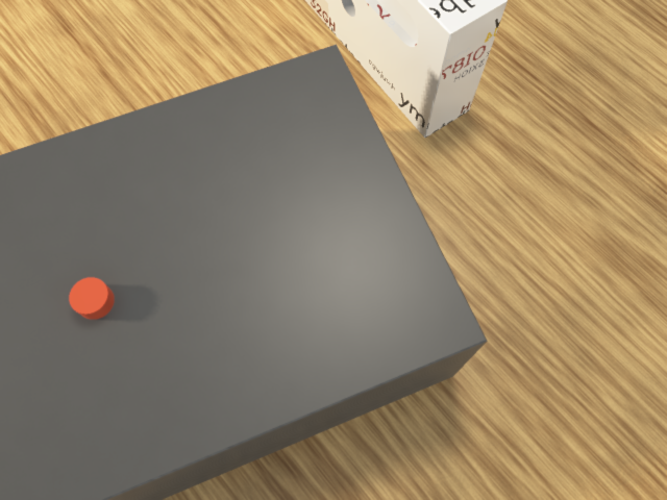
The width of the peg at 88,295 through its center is 1.3cm.
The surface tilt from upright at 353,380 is 90 degrees.
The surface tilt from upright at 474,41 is 0 degrees.
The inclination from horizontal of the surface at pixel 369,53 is 90 degrees.
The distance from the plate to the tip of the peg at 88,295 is 0.7cm.
